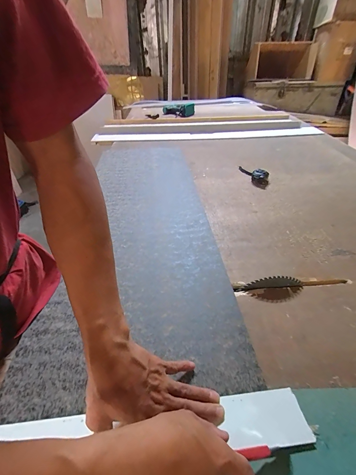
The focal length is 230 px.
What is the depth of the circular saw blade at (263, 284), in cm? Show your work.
Opposite edges: (232, 287), (300, 280)
True size ≈ 14.3 cm
Size in the image = sqrt((300 - 232)^2 + (287 - 280)^2) = 68 px
Depth = focal length * true size / size in the image = 230 * 14.3 / 68 = 48.4 cm
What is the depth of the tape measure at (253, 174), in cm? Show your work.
Opposite edges: (238, 169), (269, 173)
True size ≈ 12.0 cm
Size in the image = sqrt((269 - 238)^2 + (173 - 169)^2) = 31 px
Depth = focal length * true size / size in the image = 230 * 12.0 / 31 = 89.0 cm
